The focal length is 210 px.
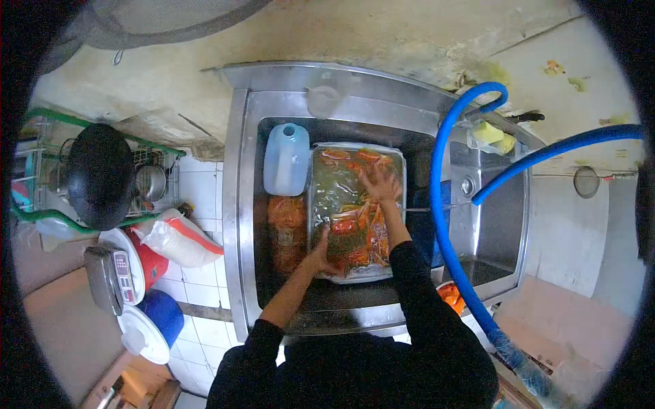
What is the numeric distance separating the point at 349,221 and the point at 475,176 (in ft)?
2.521

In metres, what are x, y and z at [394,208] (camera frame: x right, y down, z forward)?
(0.162, -0.008, 0.527)

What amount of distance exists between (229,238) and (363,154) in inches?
19.09

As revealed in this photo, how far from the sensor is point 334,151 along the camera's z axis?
65.5 centimetres

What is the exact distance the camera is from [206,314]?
1.262 metres

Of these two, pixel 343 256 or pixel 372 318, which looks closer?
pixel 372 318

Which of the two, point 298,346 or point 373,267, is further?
point 373,267

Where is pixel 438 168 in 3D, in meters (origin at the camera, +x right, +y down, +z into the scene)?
(0.152, -0.061, 0.266)

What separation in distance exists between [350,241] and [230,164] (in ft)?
1.414

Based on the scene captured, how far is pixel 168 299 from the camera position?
1.127m

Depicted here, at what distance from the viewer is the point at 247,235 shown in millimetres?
476

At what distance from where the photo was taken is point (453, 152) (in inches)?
34.79

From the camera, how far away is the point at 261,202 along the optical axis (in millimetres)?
728

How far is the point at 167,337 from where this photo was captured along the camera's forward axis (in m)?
1.021

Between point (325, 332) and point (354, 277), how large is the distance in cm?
21.8

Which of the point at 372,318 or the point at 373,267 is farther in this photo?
the point at 373,267

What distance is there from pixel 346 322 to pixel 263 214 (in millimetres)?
458

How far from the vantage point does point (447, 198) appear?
549 mm

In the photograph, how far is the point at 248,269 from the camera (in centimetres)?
47.9

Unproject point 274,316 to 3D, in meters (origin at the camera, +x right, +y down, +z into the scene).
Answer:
(-0.118, 0.215, 0.383)

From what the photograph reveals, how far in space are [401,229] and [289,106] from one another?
1.350 ft
